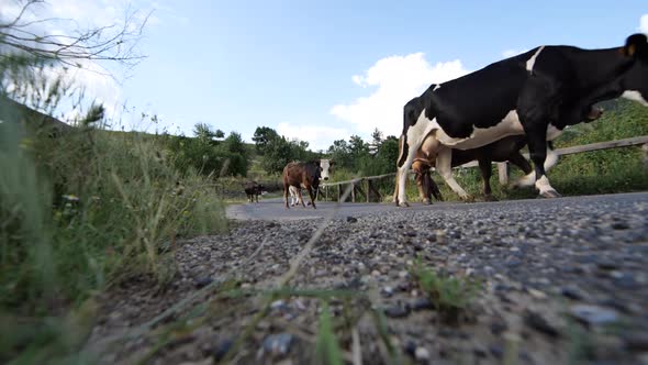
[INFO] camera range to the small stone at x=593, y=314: 29 cm
